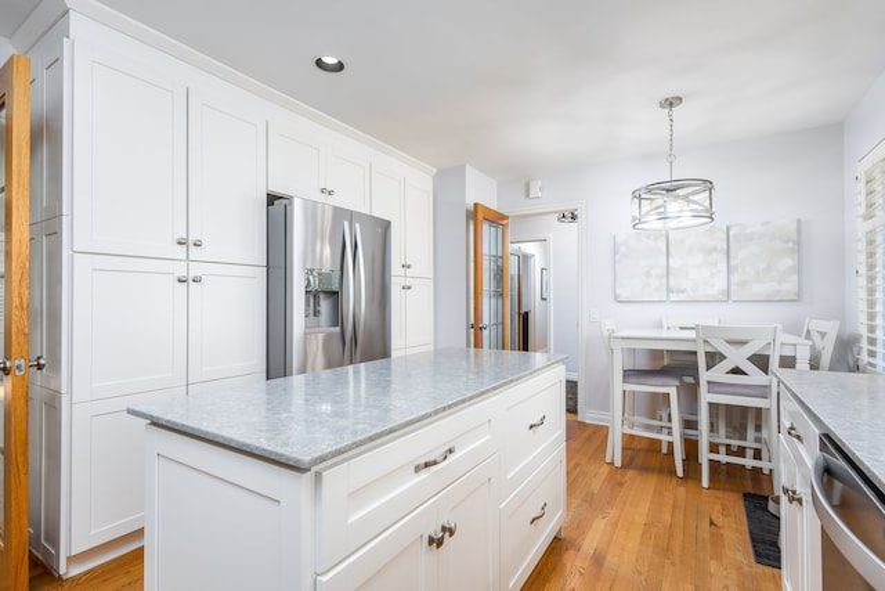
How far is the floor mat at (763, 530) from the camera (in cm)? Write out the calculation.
Opposite edges: (758, 494), (771, 567)
True size ≈ 37.0 cm
Apparent size = √((771 - 758)² + (567 - 494)²) = 74 px
Focal length ≈ 430 px
Depth = focal length · true size / apparent size = 430 · 37.0 / 74 = 215.0 cm
